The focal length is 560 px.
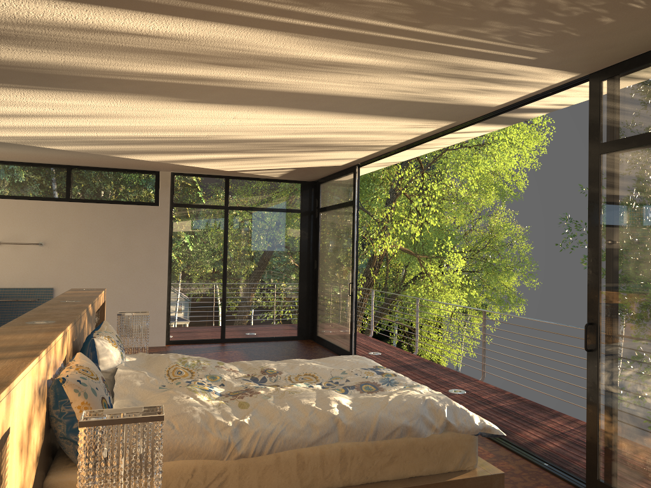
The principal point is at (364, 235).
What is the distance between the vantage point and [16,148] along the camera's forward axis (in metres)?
3.87

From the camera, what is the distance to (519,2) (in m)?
2.00

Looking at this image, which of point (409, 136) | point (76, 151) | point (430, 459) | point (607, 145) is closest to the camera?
point (430, 459)

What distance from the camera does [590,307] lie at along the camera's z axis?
331 cm

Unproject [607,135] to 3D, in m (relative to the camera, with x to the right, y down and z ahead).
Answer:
(1.40, -0.58, 3.23)

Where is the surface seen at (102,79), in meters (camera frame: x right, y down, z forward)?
(-1.07, -0.64, 2.29)

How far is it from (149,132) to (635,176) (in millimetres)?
2849

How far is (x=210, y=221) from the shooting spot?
831 cm

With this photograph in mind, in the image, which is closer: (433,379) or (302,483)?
(302,483)

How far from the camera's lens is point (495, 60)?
2.77 m

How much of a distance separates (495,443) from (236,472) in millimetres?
2300

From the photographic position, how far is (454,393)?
5.55 metres

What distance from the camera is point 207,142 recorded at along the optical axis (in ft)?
13.4

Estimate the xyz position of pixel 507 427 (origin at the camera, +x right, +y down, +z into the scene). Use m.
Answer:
(1.14, 1.53, 4.49)

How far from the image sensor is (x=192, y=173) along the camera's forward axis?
27.0 ft

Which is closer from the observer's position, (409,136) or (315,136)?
(315,136)

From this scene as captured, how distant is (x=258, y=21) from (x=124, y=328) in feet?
11.2

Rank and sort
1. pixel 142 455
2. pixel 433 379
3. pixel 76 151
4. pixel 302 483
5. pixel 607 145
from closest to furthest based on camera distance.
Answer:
1. pixel 142 455
2. pixel 302 483
3. pixel 607 145
4. pixel 76 151
5. pixel 433 379

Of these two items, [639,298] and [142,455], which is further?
[639,298]

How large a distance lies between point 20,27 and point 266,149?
10.2 feet

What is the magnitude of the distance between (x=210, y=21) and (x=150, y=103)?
44.0 inches

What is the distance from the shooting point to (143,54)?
2052 millimetres

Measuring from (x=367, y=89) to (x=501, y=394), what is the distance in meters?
3.69
